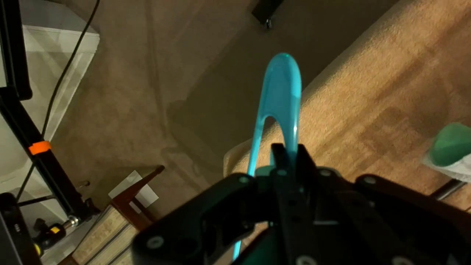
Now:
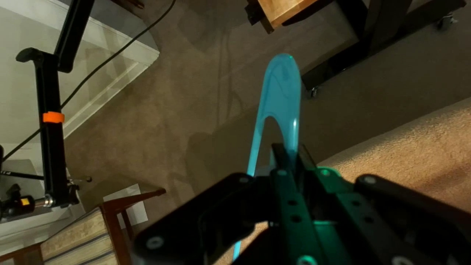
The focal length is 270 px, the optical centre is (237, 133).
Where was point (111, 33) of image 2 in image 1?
[41, 32]
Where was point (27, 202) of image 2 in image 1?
[57, 229]
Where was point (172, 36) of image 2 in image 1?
[105, 12]
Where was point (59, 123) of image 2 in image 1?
[49, 150]
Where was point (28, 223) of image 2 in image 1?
hidden
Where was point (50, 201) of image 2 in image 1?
[75, 220]
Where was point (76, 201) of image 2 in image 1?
[97, 211]
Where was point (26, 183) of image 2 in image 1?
[29, 209]
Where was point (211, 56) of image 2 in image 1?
[154, 21]
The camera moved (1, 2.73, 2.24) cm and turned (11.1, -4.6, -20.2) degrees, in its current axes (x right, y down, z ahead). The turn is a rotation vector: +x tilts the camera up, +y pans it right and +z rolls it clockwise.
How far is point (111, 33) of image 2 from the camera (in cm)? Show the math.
Match in image 1: (41, 32)
Lens distortion: small
With the camera's turn undone = (41, 32) rotated by (-11.1, 4.6, 20.2) degrees = (116, 41)
Parallax in y = 41 - 33 = 8 px, too small to triangulate
Estimated depth ≈ 124.3 cm
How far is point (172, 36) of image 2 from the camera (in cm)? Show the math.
Match in image 1: (105, 12)
Lens distortion: small
With the camera's turn undone = (105, 12) rotated by (-11.1, 4.6, 20.2) degrees = (175, 42)
Parallax in y = 42 - 36 = 6 px, too small to triangulate
Estimated depth ≈ 152.6 cm
